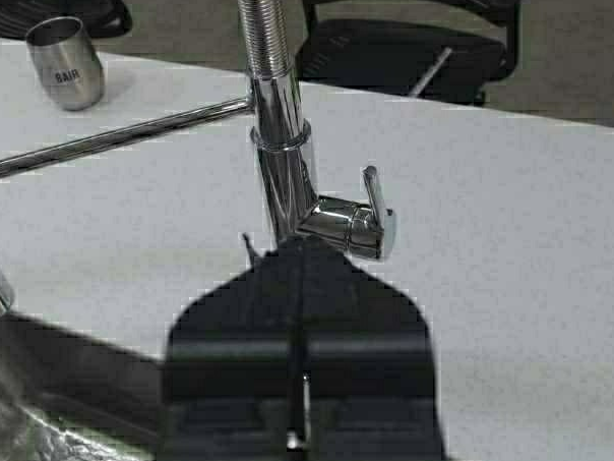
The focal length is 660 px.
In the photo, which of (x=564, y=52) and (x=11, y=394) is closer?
(x=11, y=394)

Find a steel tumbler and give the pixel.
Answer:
(67, 63)

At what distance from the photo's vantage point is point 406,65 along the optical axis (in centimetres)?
151.9

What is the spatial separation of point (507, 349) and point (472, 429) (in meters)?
0.088

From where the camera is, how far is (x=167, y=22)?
2.982 metres

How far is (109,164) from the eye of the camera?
85.1 cm

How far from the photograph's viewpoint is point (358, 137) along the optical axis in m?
0.833

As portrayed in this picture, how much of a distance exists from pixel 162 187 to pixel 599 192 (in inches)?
20.12

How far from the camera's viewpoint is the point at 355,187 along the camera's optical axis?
2.515ft

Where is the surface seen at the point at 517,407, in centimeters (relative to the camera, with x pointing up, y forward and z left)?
(-15.0, 54.7, -17.8)

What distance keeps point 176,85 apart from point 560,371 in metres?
0.672

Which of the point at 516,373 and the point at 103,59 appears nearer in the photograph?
the point at 516,373

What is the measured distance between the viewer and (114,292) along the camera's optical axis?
2.265 ft

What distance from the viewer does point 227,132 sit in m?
0.873

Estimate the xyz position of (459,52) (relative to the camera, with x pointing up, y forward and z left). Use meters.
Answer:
(0.426, 1.537, -0.365)

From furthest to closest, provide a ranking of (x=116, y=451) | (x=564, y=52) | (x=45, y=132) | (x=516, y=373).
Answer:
(x=564, y=52) → (x=45, y=132) → (x=116, y=451) → (x=516, y=373)

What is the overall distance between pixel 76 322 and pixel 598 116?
2.115 meters

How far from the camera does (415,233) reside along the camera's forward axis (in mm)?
703
